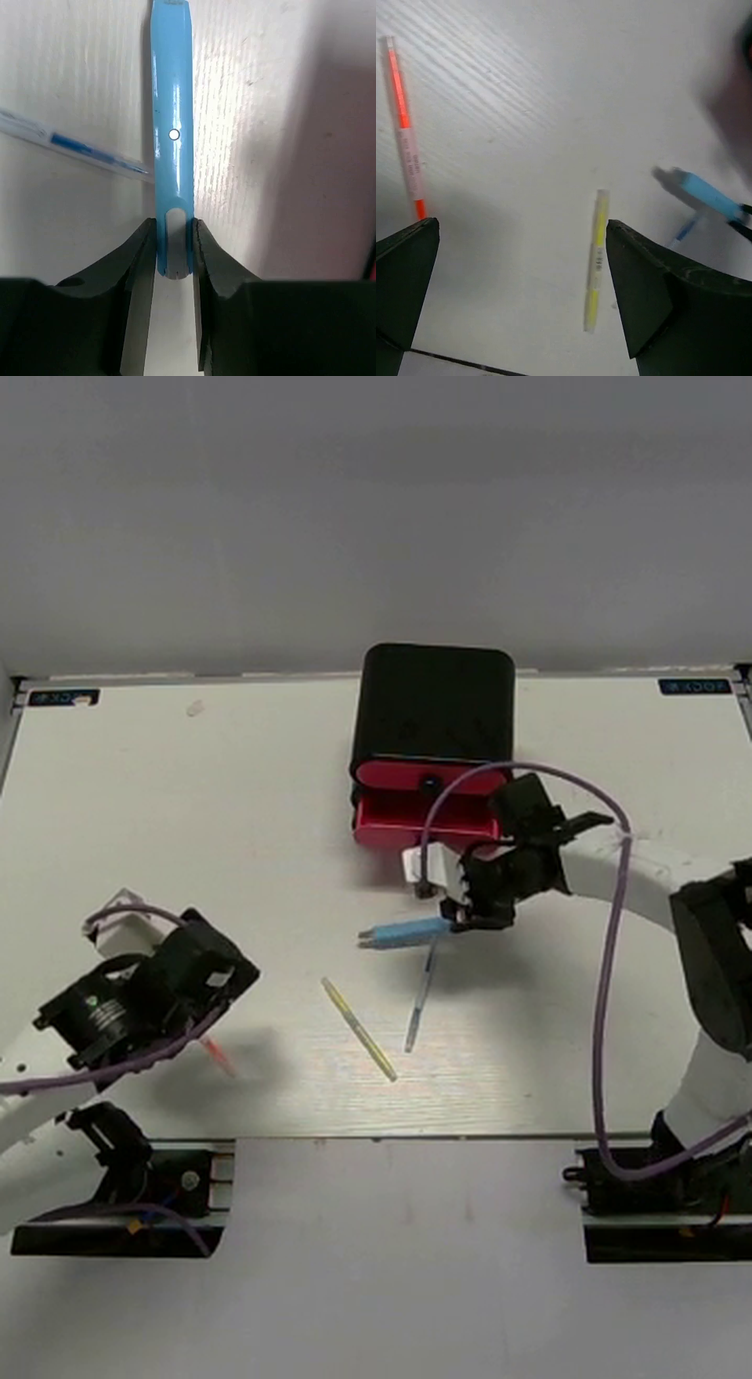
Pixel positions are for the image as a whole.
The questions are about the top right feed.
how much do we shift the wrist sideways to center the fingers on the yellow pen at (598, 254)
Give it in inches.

right: 2.7

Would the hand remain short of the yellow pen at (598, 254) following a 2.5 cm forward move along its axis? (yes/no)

yes

